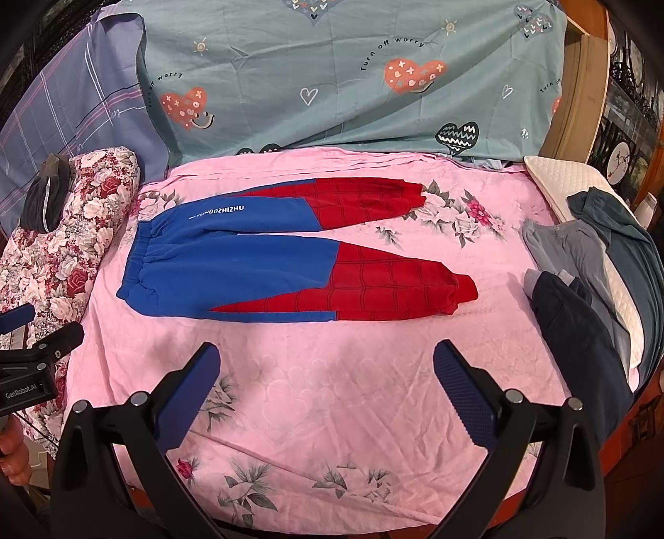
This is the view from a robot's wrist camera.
The pants located at x=290, y=265 sits forty-two centimetres from the camera.
Between the spot at pixel x=218, y=177 and the spot at pixel x=141, y=417, the one lying at greater depth is the spot at pixel x=218, y=177.
Along the camera's viewing axis, the spot at pixel x=435, y=236 is forty-six centimetres out.
